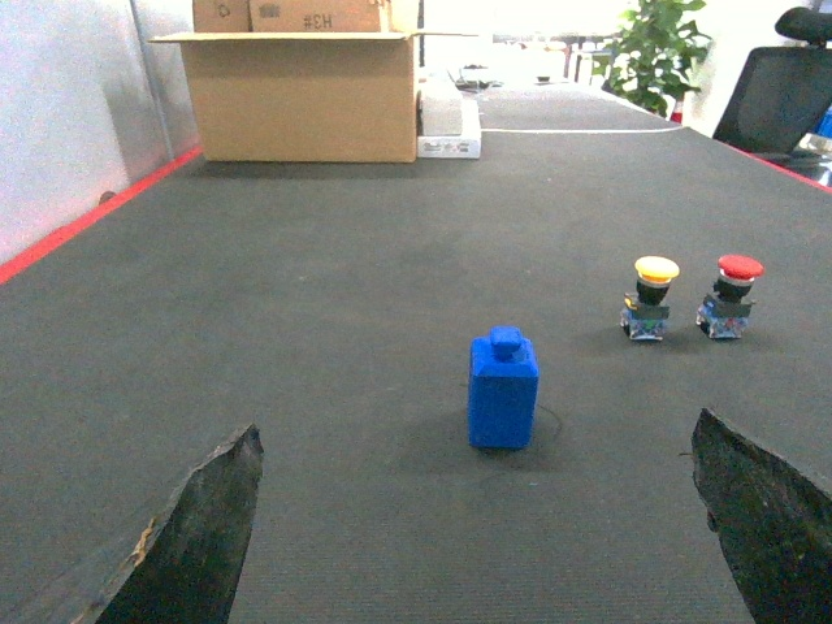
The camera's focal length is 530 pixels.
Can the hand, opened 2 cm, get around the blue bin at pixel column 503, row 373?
No.
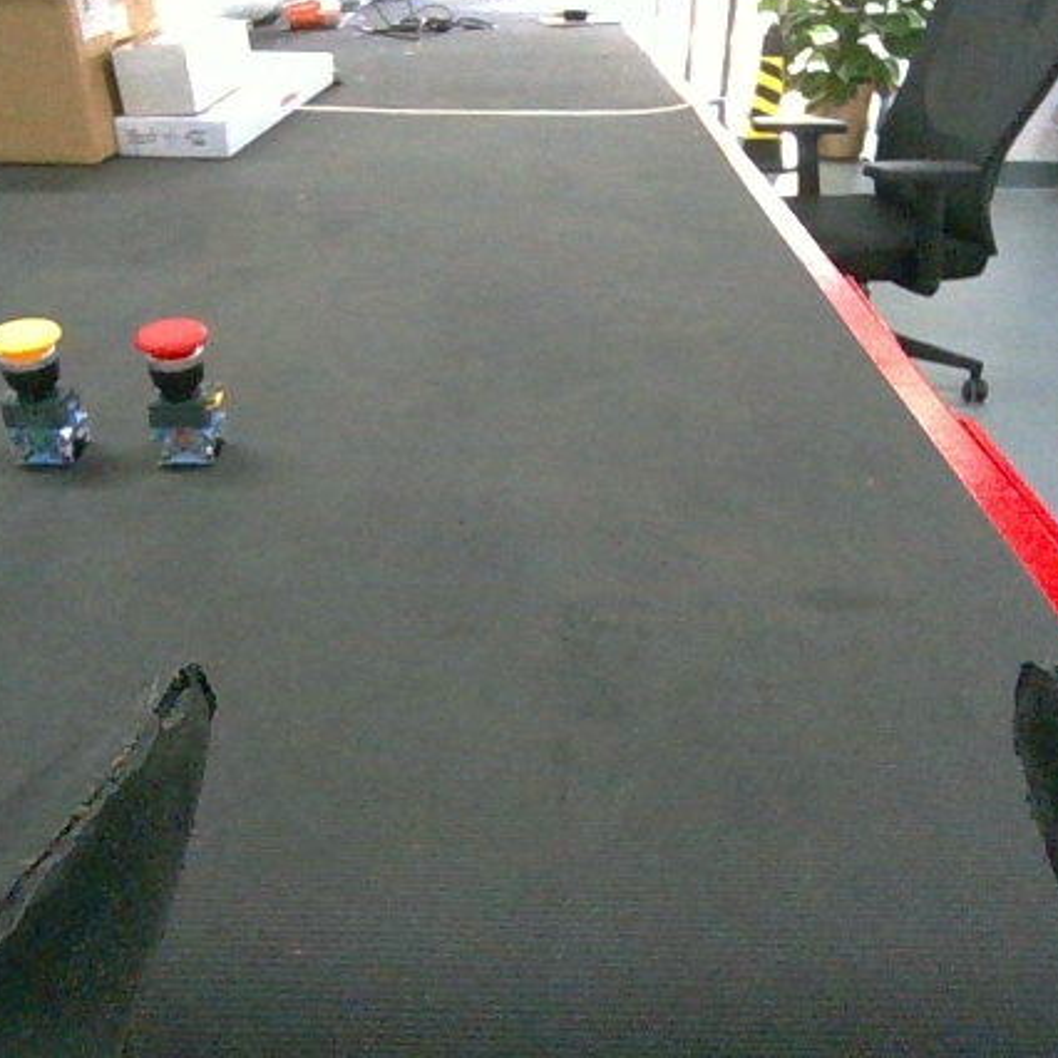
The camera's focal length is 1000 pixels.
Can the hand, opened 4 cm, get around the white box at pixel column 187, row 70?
No.
